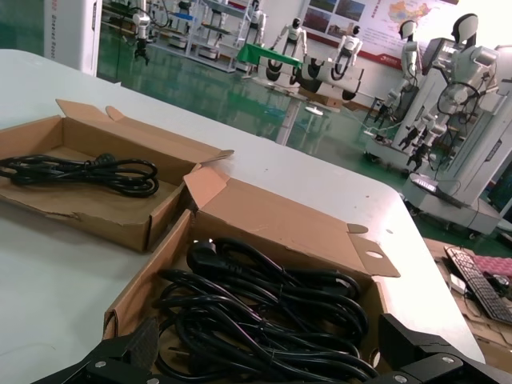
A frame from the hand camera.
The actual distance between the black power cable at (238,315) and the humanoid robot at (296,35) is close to 4574 millimeters.
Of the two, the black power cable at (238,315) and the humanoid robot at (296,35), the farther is the humanoid robot.
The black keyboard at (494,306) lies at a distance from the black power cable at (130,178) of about 1288 millimeters.
